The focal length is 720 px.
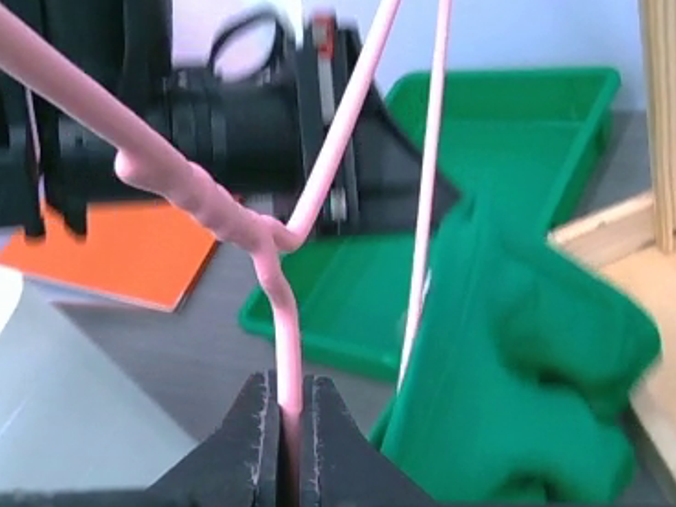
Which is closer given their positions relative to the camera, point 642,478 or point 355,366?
point 642,478

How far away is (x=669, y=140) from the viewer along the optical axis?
52.5 centimetres

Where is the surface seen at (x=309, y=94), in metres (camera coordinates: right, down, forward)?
(-0.013, -0.069, 0.321)

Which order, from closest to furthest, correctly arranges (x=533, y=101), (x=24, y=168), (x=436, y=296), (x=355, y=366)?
1. (x=24, y=168)
2. (x=436, y=296)
3. (x=355, y=366)
4. (x=533, y=101)

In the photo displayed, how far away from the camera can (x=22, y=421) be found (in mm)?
428

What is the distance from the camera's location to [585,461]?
0.426 m

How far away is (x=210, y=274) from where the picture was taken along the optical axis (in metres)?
0.823

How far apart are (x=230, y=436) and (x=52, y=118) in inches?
9.49

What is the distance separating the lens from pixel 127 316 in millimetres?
828

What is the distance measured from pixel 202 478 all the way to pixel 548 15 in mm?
720

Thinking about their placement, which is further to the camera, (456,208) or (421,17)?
(421,17)

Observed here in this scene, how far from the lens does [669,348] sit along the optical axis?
546mm

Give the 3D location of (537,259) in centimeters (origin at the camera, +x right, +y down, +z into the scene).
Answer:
(10.7, 0.4, 39.3)

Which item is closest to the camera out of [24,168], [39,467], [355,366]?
[24,168]

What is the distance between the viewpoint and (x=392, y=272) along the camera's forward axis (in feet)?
2.349

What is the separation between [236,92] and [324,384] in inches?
8.33

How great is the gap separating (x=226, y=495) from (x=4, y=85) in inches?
10.55

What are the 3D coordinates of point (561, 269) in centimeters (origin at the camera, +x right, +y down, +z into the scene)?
(12.2, 0.9, 40.2)

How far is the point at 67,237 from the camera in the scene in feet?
2.957

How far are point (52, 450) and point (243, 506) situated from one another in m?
0.420

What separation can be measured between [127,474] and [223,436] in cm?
44.1

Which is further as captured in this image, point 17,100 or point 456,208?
point 456,208

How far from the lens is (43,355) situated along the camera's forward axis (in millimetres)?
438
